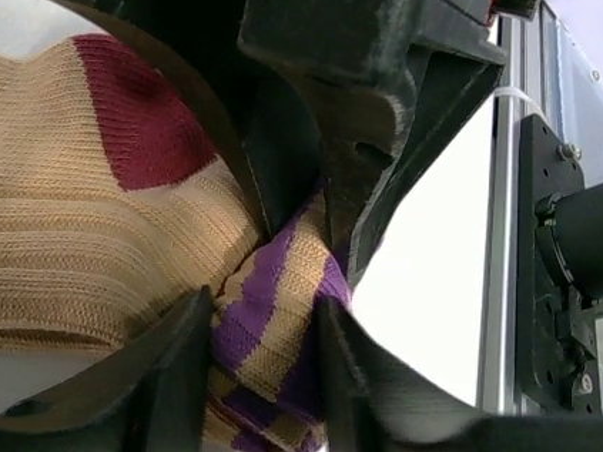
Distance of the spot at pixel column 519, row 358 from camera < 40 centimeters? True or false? true
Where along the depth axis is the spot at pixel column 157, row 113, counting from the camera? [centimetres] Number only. 16.2
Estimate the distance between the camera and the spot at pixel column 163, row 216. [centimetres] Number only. 14.8
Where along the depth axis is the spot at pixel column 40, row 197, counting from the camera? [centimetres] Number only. 12.9
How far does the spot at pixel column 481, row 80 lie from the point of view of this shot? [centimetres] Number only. 14.5
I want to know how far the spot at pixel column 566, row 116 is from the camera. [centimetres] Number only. 44.6
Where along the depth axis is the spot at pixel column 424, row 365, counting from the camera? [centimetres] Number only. 22.7
